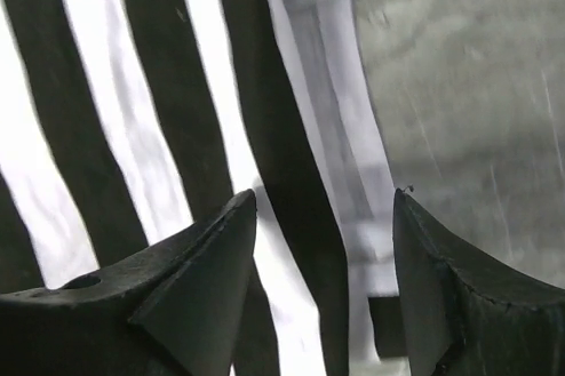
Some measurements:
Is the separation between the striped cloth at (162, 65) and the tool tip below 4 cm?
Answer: No.
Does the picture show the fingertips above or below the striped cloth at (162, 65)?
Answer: Below.
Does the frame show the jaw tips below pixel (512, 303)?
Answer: No.
